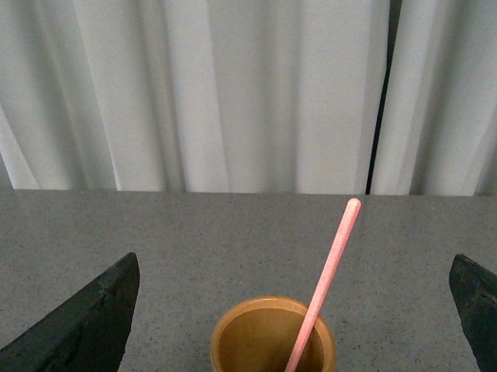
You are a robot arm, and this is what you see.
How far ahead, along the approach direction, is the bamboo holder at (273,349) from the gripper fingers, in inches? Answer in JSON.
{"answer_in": 4.6}
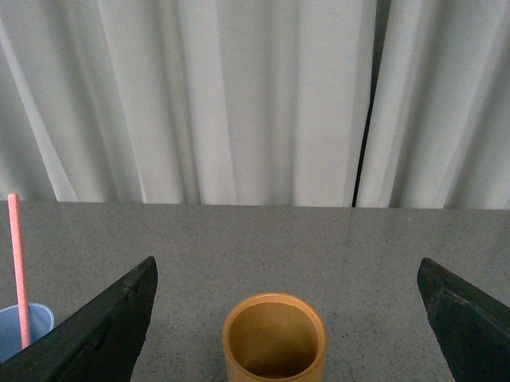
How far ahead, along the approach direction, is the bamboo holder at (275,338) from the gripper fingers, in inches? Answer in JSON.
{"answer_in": 4.6}
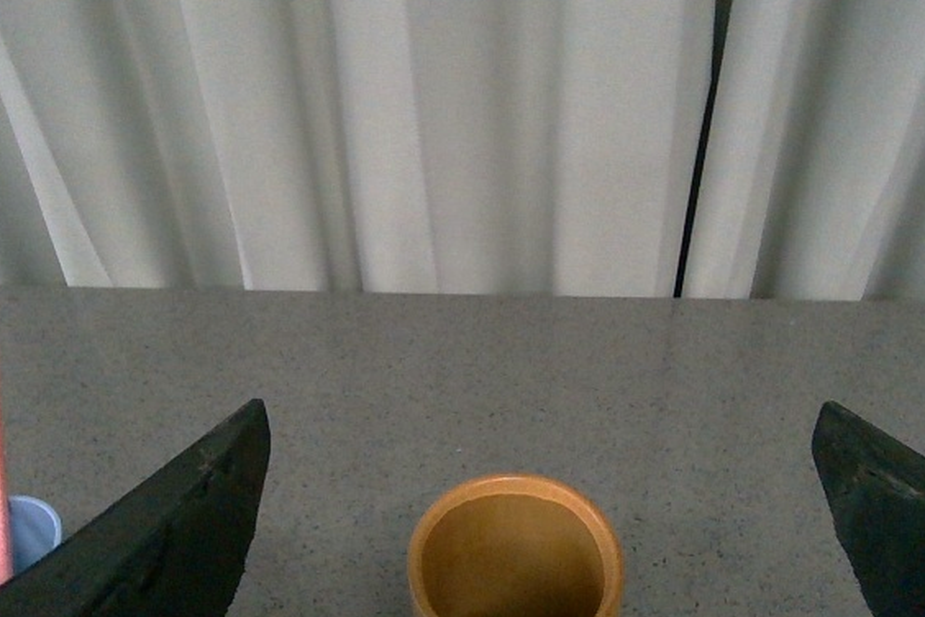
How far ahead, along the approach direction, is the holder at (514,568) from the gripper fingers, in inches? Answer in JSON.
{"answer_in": 4.6}
